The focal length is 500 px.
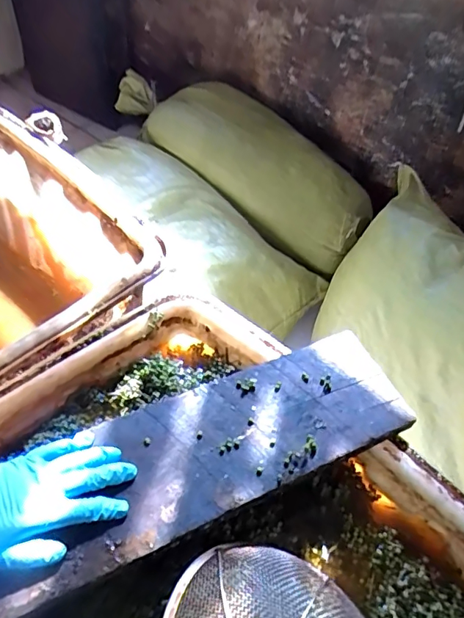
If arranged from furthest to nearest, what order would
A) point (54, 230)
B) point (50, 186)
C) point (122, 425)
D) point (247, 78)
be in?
point (247, 78), point (54, 230), point (50, 186), point (122, 425)

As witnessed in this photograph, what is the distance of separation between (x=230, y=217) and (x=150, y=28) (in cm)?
57.9

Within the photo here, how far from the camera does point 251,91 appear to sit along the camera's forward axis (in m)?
1.256

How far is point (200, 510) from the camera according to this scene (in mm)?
479

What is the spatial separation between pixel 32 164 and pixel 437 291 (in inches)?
30.04

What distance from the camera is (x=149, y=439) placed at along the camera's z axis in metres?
0.519

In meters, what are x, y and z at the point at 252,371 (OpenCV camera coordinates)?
(0.024, 0.074, 0.587)

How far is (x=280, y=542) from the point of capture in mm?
538

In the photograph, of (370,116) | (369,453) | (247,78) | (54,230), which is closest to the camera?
(369,453)

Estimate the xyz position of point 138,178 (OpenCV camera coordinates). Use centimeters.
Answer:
(-21.9, -30.3, 117.1)

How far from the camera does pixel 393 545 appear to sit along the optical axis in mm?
549

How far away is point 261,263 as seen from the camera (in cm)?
105.1

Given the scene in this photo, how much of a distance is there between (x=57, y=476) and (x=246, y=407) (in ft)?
0.686

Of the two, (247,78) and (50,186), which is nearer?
(50,186)

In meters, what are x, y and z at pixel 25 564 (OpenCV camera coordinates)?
(-0.178, 0.219, 0.420)

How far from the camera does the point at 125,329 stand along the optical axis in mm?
636

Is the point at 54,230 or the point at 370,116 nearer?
the point at 54,230

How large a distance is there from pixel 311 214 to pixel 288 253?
4.13 inches

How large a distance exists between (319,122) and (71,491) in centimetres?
104.6

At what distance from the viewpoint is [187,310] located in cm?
67.0

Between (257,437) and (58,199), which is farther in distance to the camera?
(58,199)

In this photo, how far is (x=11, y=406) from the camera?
1.869ft

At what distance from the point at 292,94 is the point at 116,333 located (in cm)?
81.9
